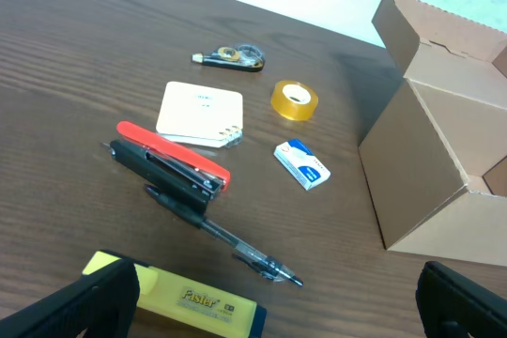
[request] right or left: where does the pen near (269, 268) have to go to get to the stapler near (189, 176)?
1: right 2: left
[reply] 2: left
[request] Image-space vertical direction of the yellow highlighter near (213, 310) relative to the tape roll near (295, 99): up or down?
1: up 2: down
[reply] 2: down
[request] The pen near (269, 268) is where the tape roll near (295, 99) needs to go. Does it have to move closer to the camera or farther from the camera?
1: closer 2: farther
[reply] 1: closer
[request] For the tape roll near (295, 99), the stationary target, which direction must the yellow highlighter near (213, 310) be moved horizontally in the image?
1: right 2: left
[reply] 1: right
[request] Would a robot that picked up the yellow highlighter near (213, 310) and carried it to the tape roll near (295, 99) need to move it farther from the camera or closer to the camera?
1: farther 2: closer
[reply] 1: farther
[request] Depth from the camera, the tape roll near (295, 99) as reference: is the stapler near (189, 176) farther or closer?
1: closer 2: farther
[reply] 1: closer
[request] Which vertical direction in the image is the stapler near (189, 176) from the pen near (269, 268)? Pick up or down.
1: down 2: up
[reply] 2: up
